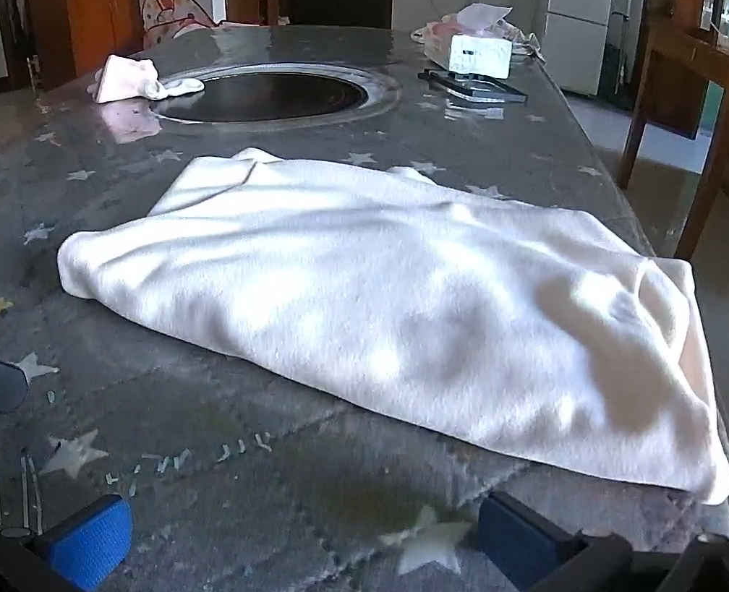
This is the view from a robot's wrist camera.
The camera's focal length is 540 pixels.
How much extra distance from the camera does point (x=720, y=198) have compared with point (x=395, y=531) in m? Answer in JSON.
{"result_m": 2.227}

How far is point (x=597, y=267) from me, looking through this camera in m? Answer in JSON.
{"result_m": 0.241}

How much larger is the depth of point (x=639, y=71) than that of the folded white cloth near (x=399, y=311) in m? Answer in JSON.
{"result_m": 3.438}

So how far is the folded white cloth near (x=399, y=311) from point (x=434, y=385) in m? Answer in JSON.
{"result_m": 0.036}

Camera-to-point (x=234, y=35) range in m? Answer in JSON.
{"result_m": 0.938}

